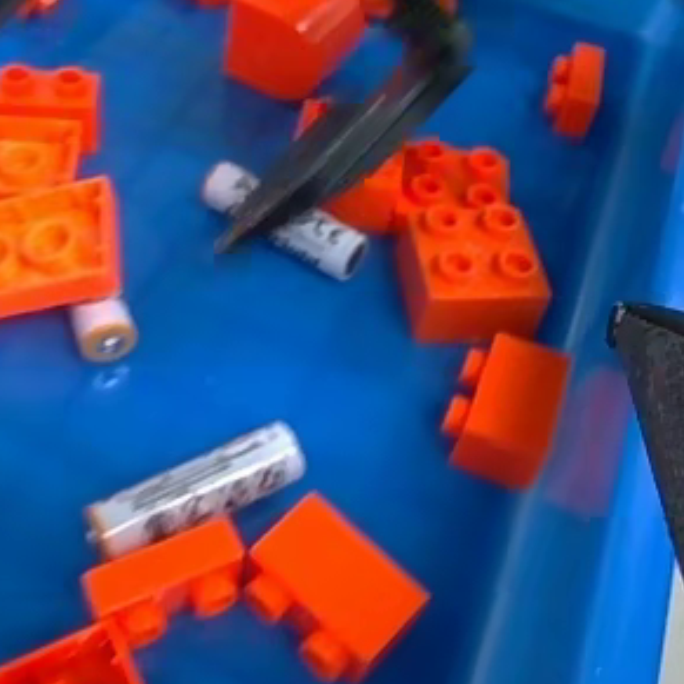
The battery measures 12 millimetres across.
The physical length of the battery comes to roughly 46 millimetres.
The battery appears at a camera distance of 184 millimetres.
